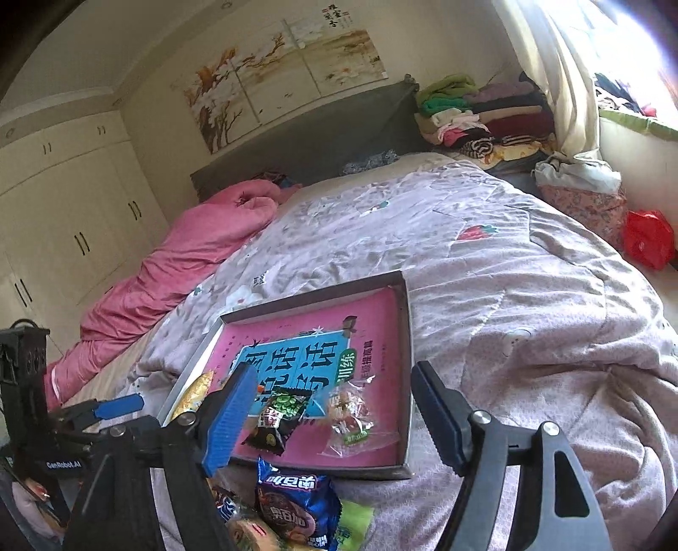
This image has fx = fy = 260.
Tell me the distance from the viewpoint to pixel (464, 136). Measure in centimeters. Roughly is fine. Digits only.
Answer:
119
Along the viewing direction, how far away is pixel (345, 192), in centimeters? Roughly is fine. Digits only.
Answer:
93
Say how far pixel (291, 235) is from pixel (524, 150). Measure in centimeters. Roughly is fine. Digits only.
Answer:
146
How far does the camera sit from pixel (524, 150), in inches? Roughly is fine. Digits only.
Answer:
42
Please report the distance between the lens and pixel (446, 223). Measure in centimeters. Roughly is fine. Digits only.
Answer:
45
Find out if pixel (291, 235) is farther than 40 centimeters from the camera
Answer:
yes
